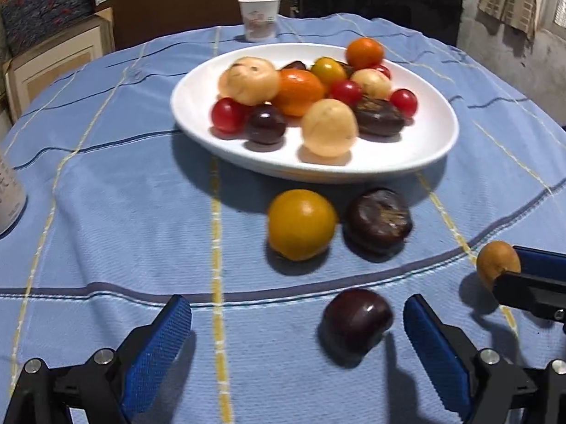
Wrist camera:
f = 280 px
Prompt: Is the dark plum to the right of the paper cup or to the left of it, in the image?
Response: right

Prompt: If the white plate at (416, 149) stays put, does the yellow-orange fruit at (302, 224) need a nudge closer to the camera or farther from the camera to meet it?
Response: farther

Prompt: If the yellow-orange fruit at (302, 224) stays put, which way does the white plate at (416, 149) go to reach it, right or left?
Response: left

Prompt: In the frame, is the paper cup to the right or to the left of the dark chestnut-like fruit at (378, 220)?
Response: left

